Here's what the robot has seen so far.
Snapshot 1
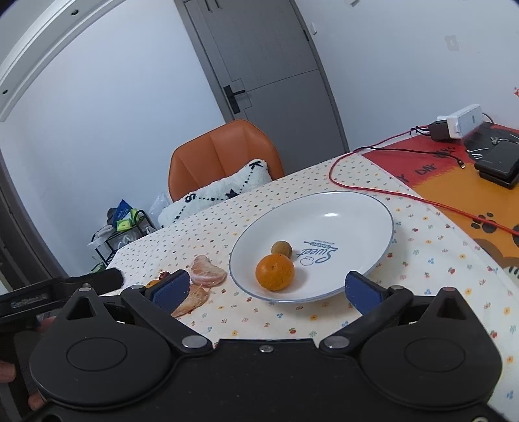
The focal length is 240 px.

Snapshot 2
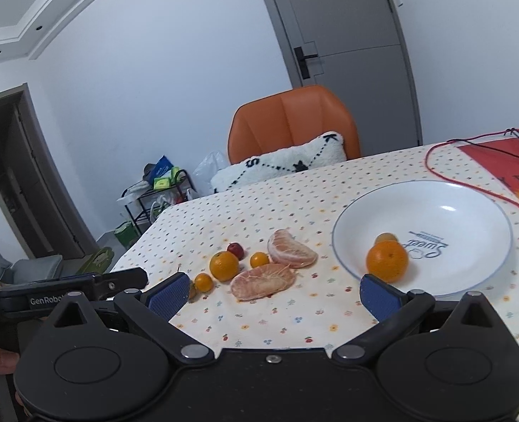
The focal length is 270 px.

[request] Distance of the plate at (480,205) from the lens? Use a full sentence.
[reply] Along the camera's viewing axis, the plate at (480,205) is 241 mm out.
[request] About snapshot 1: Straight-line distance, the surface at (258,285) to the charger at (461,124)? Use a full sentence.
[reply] The charger at (461,124) lies at a distance from the surface at (258,285) of about 536 mm.
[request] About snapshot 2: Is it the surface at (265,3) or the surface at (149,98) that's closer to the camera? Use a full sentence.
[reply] Between the surface at (265,3) and the surface at (149,98), the one more in the foreground is the surface at (265,3).
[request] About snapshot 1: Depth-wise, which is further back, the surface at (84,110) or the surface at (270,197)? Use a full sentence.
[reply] Of the pair the surface at (84,110) and the surface at (270,197), the one farther out is the surface at (84,110).
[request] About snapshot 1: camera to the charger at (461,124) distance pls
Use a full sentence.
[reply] Seen from the camera, the charger at (461,124) lies at a depth of 380 mm.
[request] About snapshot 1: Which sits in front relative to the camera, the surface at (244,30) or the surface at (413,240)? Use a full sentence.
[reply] The surface at (244,30) and the surface at (413,240) differ in depth, and the closer of them is the surface at (413,240).
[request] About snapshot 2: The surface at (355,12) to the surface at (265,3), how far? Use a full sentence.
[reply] The vector from the surface at (355,12) to the surface at (265,3) has a length of 636 mm.
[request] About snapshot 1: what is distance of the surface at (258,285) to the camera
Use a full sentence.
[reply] The surface at (258,285) appears at a camera distance of 277 mm.
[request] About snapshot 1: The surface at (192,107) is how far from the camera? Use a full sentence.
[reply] The range from the camera to the surface at (192,107) is 1737 mm.
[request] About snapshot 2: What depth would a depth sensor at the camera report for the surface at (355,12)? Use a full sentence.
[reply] Looking through the camera, the surface at (355,12) is about 1374 mm away.
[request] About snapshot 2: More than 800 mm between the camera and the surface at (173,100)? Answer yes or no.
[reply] Yes.
